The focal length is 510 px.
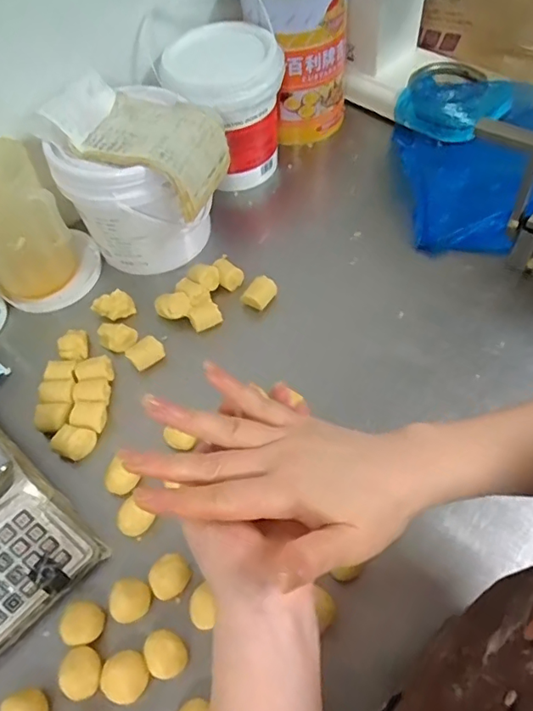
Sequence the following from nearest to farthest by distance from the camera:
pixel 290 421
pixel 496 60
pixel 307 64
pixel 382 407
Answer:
pixel 290 421
pixel 382 407
pixel 307 64
pixel 496 60

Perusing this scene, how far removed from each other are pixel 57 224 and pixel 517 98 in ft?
2.840

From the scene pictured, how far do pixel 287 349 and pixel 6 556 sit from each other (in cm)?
42.8

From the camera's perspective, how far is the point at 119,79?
0.796 metres

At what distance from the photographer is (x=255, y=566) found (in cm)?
28.9

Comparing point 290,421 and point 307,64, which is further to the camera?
point 307,64

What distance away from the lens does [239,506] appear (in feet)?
0.953

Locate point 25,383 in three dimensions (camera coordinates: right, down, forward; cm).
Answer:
(-38.8, 4.4, 82.8)

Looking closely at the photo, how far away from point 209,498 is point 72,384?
451 millimetres

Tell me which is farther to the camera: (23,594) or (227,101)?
(227,101)

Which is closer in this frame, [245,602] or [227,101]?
[245,602]

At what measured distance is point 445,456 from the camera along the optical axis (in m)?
0.315

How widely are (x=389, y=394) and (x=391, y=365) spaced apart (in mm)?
46

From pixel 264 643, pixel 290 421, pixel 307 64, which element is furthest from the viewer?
pixel 307 64

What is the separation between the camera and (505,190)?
841 mm

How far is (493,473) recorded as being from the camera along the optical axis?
0.320 metres

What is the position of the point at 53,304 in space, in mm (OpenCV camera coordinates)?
(-332, -80, 800)

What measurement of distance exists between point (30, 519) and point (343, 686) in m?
0.359

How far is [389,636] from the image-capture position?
528 mm

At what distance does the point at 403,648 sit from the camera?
522 mm

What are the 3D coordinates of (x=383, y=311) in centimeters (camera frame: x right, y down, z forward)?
(17.0, -6.4, 75.0)

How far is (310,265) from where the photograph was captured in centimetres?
80.3

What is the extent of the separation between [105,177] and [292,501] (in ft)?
1.748
